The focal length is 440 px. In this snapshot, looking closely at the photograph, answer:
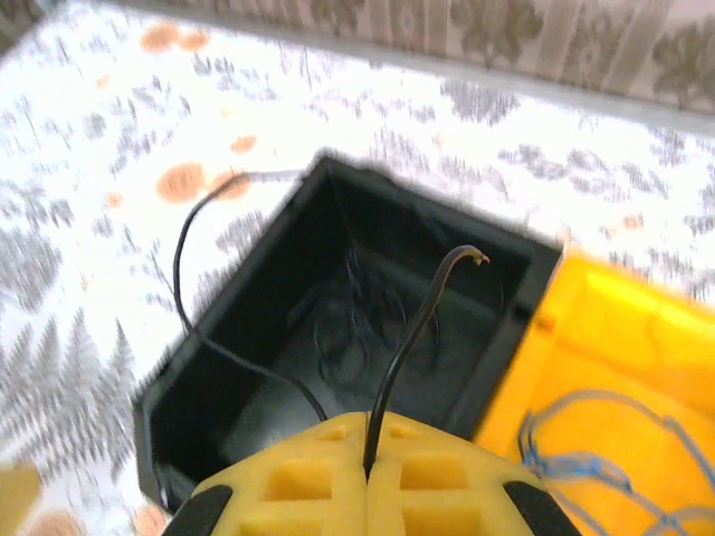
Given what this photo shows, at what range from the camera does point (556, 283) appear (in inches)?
6.63

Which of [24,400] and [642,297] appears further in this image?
[24,400]

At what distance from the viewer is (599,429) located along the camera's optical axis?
0.21m

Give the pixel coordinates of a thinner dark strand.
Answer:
[178, 266]

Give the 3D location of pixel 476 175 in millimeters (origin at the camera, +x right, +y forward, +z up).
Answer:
(76, 287, 60)

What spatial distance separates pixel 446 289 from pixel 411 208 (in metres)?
0.07

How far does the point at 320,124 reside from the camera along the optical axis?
32.7 centimetres

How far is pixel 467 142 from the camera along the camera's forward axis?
300 mm

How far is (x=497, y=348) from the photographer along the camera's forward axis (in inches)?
6.32

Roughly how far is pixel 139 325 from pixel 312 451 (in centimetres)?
24.3

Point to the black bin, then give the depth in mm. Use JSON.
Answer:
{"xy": [201, 335], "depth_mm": 184}

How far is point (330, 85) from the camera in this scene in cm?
34.3

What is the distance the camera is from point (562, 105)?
302mm

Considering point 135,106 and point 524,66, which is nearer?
point 524,66

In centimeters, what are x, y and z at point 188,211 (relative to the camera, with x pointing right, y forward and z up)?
(-12.3, 31.0, 4.0)

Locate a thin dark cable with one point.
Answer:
(419, 318)

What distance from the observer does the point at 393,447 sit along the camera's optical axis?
0.07 meters

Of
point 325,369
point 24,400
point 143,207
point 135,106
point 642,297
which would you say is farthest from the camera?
point 135,106

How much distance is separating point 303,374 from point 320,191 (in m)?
0.10

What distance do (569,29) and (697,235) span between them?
16.2 centimetres

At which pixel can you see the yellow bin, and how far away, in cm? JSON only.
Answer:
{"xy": [626, 324], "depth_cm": 18.1}
